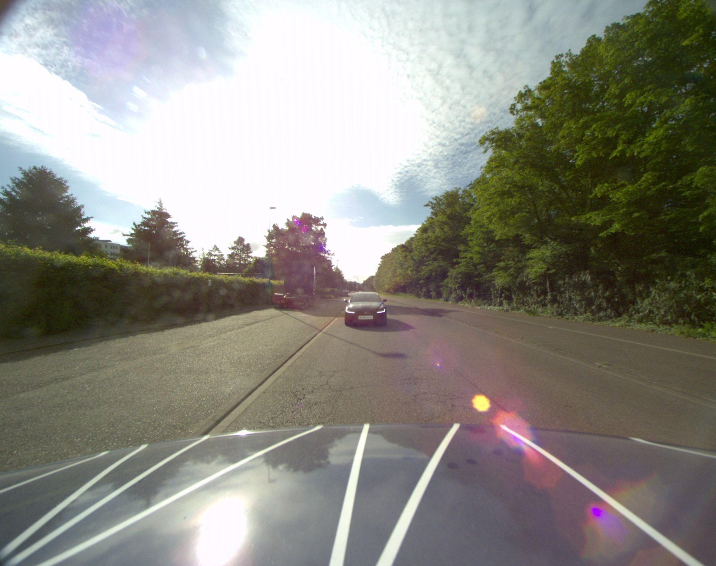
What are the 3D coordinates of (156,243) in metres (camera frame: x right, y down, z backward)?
(-22.69, -4.41, -31.15)

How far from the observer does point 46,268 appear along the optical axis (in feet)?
25.0

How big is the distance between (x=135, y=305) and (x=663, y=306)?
19087 millimetres

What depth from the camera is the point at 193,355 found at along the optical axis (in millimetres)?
6649

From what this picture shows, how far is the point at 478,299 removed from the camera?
987 inches

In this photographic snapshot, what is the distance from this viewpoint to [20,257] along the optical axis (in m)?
7.20

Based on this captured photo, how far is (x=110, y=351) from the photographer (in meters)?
6.69

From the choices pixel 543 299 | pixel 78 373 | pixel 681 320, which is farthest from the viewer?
pixel 543 299

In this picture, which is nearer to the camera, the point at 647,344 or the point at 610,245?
the point at 647,344

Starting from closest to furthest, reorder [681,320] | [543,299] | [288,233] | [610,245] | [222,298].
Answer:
[681,320] → [610,245] → [543,299] → [222,298] → [288,233]

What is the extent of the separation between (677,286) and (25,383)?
17851 mm

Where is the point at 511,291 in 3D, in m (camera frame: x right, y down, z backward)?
(12.01, 0.65, -20.29)

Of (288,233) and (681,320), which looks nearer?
(681,320)

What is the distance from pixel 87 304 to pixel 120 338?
1.97m

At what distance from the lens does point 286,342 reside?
8.40m

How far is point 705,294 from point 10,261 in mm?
21245

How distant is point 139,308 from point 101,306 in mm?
1673

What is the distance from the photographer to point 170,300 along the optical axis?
12220 mm

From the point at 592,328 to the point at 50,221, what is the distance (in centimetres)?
4257

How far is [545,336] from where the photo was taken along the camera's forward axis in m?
9.05

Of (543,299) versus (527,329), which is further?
(543,299)

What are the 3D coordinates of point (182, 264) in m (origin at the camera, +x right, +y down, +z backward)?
(-20.76, -2.19, -32.55)

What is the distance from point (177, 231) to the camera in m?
34.9
